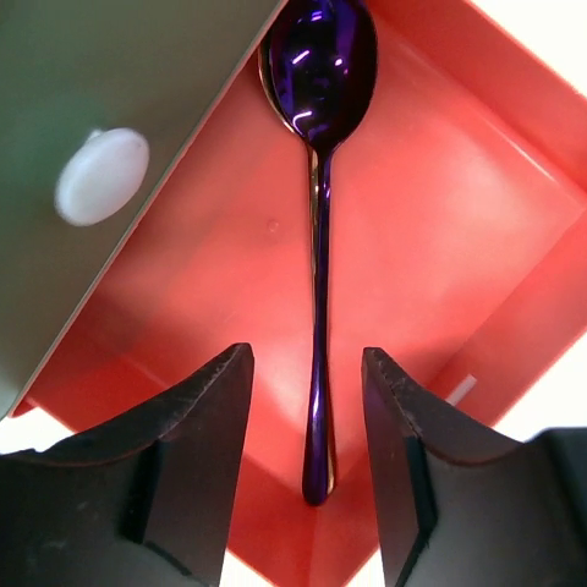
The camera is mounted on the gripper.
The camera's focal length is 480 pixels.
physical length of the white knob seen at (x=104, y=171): 0.022 m.
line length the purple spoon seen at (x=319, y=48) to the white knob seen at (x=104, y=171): 0.110 m.
